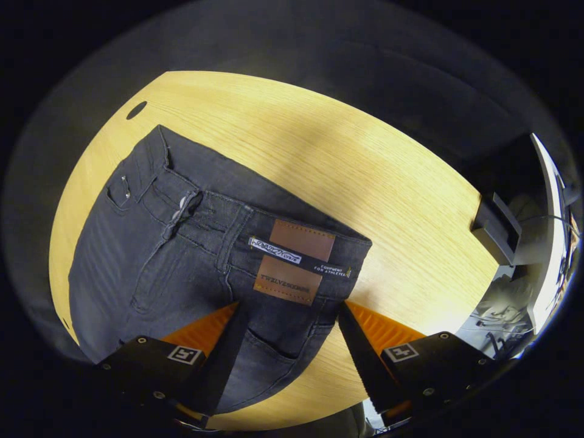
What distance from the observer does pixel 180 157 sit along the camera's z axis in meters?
0.167

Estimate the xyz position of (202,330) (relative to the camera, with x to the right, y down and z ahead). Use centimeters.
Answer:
(-5.3, 7.5, 8.9)

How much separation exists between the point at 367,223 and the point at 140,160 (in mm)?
254

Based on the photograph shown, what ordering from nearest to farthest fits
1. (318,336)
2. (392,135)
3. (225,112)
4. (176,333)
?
1. (176,333)
2. (318,336)
3. (392,135)
4. (225,112)

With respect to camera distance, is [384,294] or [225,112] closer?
[384,294]

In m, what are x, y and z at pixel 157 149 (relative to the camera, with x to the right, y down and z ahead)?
(-0.154, -0.092, 0.173)

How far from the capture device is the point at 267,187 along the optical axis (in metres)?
0.150

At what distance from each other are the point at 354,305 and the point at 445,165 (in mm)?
169

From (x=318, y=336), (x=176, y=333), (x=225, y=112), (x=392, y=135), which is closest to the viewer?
(x=176, y=333)

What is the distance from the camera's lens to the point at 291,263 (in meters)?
0.129

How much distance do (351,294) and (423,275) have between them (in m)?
0.063

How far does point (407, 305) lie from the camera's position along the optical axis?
122 millimetres

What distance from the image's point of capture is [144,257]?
0.463 ft

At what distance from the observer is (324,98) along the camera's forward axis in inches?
6.68

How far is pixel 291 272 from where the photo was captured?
5.04 inches

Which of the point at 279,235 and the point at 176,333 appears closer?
the point at 176,333

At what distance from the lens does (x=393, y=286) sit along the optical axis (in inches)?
4.97

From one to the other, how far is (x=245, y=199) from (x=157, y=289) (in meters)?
0.124

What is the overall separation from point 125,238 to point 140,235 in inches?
1.16

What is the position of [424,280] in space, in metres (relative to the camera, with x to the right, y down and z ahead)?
(0.108, 0.056, 0.123)

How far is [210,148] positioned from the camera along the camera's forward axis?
0.167 m

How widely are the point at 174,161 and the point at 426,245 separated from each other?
249 millimetres

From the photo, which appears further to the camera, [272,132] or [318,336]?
[272,132]
